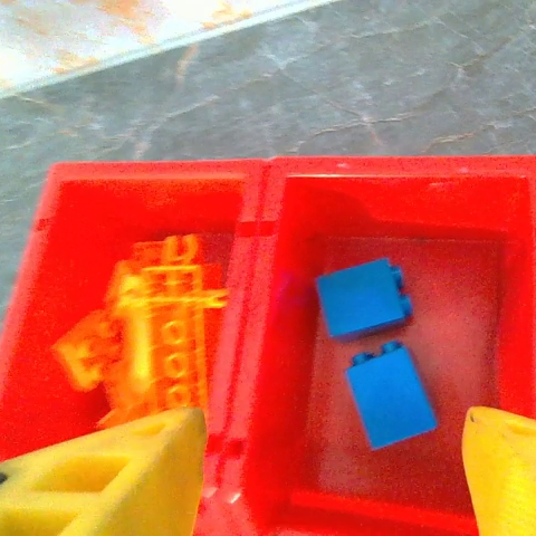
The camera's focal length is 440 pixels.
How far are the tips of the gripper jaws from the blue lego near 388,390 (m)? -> 0.113 m
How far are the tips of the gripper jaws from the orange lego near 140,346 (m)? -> 0.173 m
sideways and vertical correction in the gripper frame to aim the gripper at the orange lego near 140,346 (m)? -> left: 0.104 m, down: 0.068 m
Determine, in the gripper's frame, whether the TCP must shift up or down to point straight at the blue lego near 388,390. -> down
